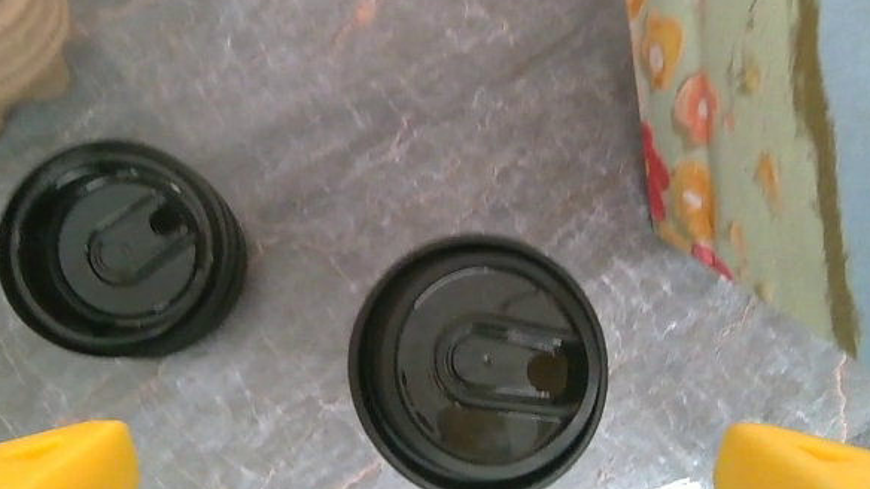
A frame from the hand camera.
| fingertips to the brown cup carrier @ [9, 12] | 0.25 metres |
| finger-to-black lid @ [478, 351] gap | 0.10 metres |
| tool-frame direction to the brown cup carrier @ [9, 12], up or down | up |
